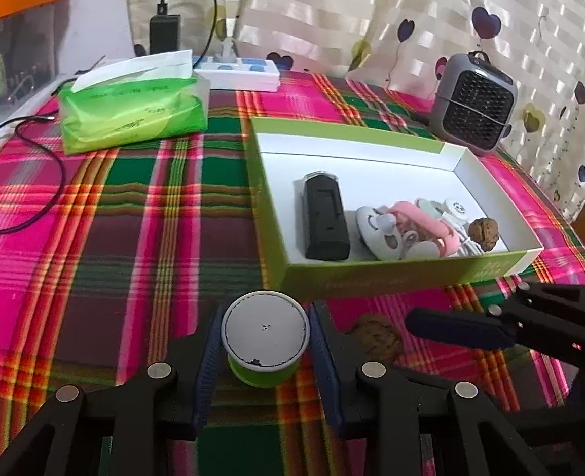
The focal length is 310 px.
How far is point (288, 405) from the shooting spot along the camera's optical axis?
5.22 inches

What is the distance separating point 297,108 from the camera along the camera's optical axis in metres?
0.36

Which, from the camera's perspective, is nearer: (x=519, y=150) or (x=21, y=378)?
(x=21, y=378)

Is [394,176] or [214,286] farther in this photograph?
[394,176]

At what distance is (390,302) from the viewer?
0.611ft

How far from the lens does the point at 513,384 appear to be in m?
0.16

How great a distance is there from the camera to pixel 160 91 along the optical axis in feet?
0.80

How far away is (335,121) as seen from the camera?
1.157ft

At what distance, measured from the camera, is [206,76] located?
0.35 meters

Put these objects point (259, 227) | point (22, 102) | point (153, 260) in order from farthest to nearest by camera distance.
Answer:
point (22, 102)
point (259, 227)
point (153, 260)

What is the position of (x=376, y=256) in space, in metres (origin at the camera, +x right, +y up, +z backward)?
(0.056, -0.012, -0.204)

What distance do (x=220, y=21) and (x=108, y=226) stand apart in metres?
0.37

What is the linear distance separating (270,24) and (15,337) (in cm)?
48.8

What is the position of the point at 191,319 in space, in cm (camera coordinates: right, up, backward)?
(-5.2, -4.3, -15.2)

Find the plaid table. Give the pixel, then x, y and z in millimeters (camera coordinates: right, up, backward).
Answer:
(72, 272), at (-129, -21, -150)

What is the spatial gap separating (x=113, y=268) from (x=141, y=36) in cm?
41.7

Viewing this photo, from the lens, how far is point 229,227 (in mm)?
201

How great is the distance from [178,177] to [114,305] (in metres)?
0.11
